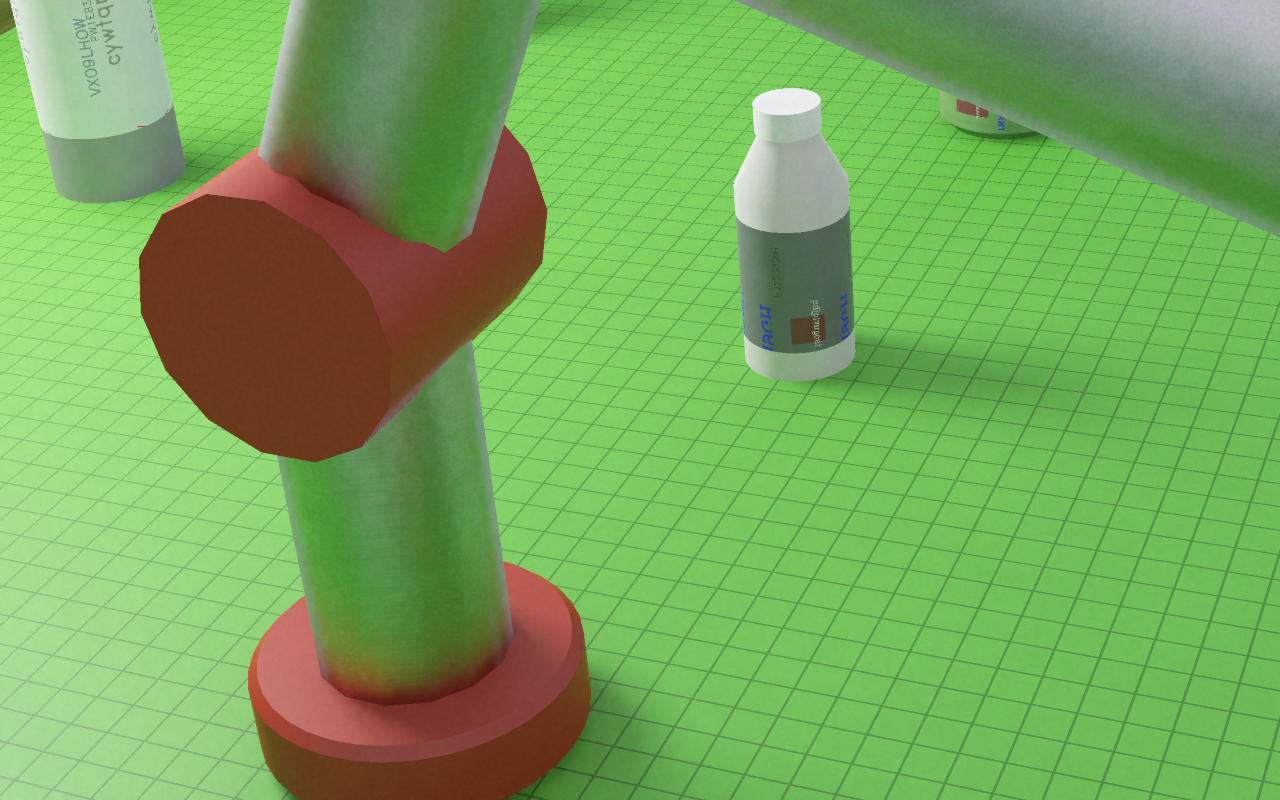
Depth of the bottle at (794, 243) from the viewer? Its depth is about 96.6 cm.
Which would the camera see as farther away: the point at (599, 88) or the point at (735, 595)? Looks like the point at (599, 88).
Find out if the point at (864, 18) is farther than 20 cm from the camera
True or false? True.
If you measured from the camera, would the point at (168, 6) or the point at (678, 209) be closer? The point at (678, 209) is nearer.
